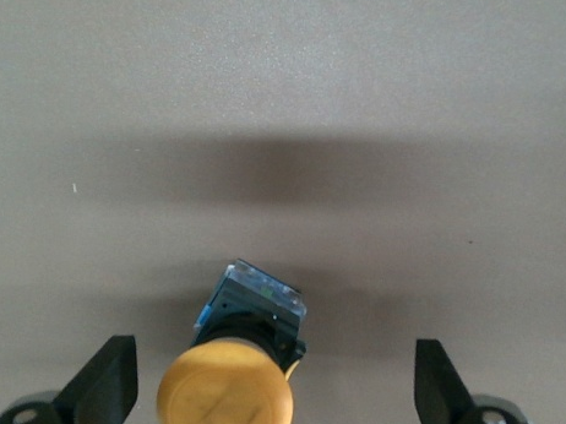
From fingertips to the yellow button, what's the distance (centimeters)? Answer: Estimated at 3.7 cm.
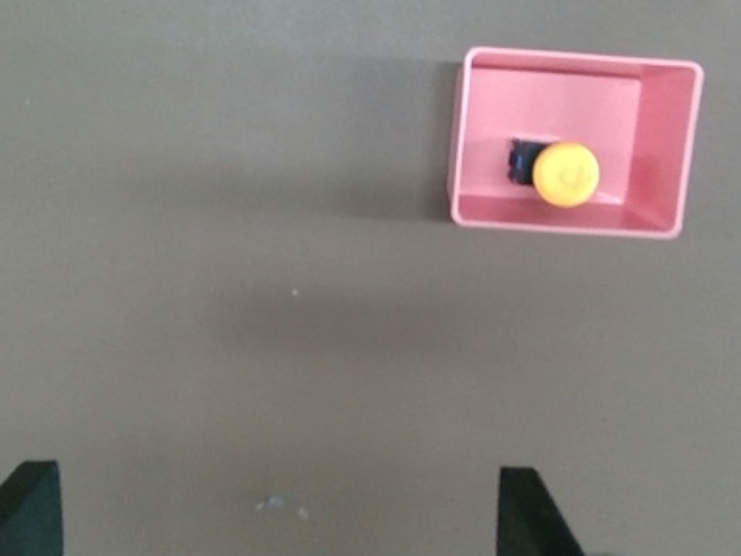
From fingertips to the yellow button, what's the distance (centimeters)? Answer: Estimated at 32.9 cm.
